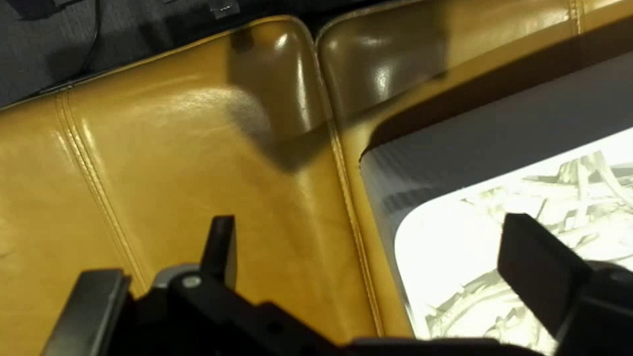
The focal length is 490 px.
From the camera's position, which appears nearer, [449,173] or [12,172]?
[449,173]

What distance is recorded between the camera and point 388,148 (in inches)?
15.93

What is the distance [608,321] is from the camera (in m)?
0.095

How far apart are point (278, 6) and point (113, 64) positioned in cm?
44.9

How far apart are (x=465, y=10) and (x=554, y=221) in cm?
19.7

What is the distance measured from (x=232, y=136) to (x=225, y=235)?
288 millimetres

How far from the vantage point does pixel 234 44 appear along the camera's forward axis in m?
0.401

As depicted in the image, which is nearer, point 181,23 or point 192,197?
point 192,197

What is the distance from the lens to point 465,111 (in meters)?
0.428

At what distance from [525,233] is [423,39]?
29.2 centimetres

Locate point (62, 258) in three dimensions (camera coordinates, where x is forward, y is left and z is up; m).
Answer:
(0.443, 0.239, -0.076)

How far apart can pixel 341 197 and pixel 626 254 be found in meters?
0.258

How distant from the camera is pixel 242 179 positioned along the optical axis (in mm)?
428

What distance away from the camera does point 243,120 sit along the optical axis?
0.412 m

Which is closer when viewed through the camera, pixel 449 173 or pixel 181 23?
pixel 449 173

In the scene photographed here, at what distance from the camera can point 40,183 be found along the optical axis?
419 mm

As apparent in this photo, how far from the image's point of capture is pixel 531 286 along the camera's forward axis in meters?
0.146

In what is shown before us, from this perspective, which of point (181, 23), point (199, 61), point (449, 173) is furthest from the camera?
point (181, 23)

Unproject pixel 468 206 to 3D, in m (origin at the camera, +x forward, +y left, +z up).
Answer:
(0.434, -0.132, -0.025)

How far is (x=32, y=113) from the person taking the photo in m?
0.409

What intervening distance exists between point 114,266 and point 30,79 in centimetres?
93.7

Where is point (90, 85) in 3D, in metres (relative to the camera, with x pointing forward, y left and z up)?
(0.415, 0.199, 0.082)

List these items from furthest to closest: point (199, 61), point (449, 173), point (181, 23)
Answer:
point (181, 23), point (199, 61), point (449, 173)
